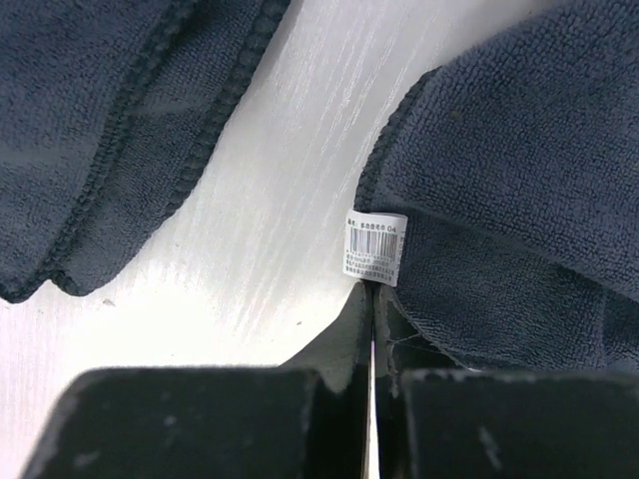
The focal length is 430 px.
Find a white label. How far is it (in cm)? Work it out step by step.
Pixel: (374, 242)
Endpoints: (345, 241), (403, 251)
Size in pixels = √((403 − 345)² + (251 − 241)²) = 59 px
Real size ≈ 1.9 cm
Distance from the camera = focal length × real size / size in pixels = 430 × 1.9 / 59 = 13.8 cm
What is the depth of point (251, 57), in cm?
11.0
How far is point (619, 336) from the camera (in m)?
0.143
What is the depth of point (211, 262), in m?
0.147
